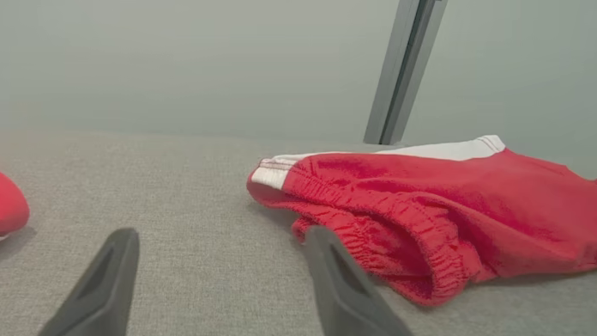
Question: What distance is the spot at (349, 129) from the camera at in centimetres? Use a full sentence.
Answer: The picture puts the spot at (349, 129) at a depth of 73.2 cm.

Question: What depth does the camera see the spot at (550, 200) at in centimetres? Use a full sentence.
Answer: The distance from the camera to the spot at (550, 200) is 26.9 cm.

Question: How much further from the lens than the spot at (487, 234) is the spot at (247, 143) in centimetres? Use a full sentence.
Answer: The depth of the spot at (247, 143) minus the depth of the spot at (487, 234) comes out to 17.0 cm.

